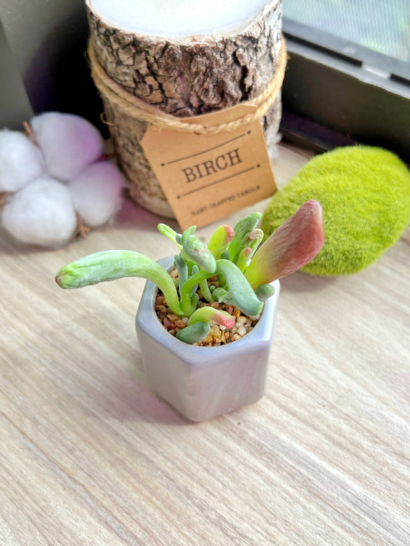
**How far away does the kraft paper tag sit from the point where this was shot? Answer in a sentence.**
Seen from the camera, the kraft paper tag lies at a depth of 435 millimetres.

**Which is further into the scene, the crassula succulent or the spot at pixel [156, 18]? Answer in a sentence.**
As for the crassula succulent and the spot at pixel [156, 18], the farther away is the spot at pixel [156, 18].

**Identify the one closer to the camera: the fleshy leaf near [118, 270] or the twine string. Answer in a sentence.**
Comparing how far the fleshy leaf near [118, 270] and the twine string are from the camera, the nearer is the fleshy leaf.

**The spot at pixel [18, 176] or the hexagonal pot near [205, 366]: which one is farther away from the camera? Answer in a sentence.**
Of the spot at pixel [18, 176] and the hexagonal pot near [205, 366], the one farther from the camera is the spot at pixel [18, 176].

**From the camera, how far is the pink-tipped succulent leaf near [288, 246]? Answer in a sentence.**
The distance between the lens and the pink-tipped succulent leaf near [288, 246] is 296 millimetres.

